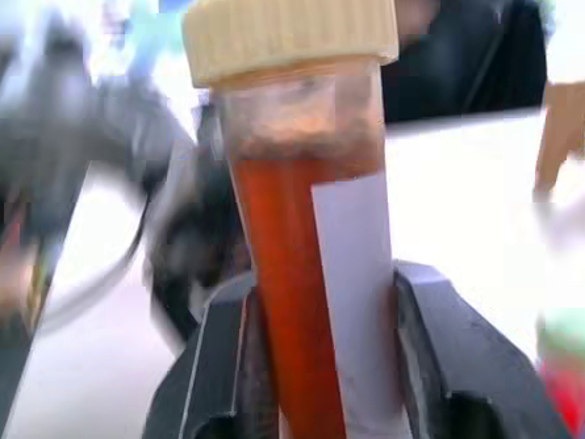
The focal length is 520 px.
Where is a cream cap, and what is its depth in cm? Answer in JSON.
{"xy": [276, 21], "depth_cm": 6.6}
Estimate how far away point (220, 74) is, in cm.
7.1
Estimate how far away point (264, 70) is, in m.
0.069
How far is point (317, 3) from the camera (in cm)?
6.5
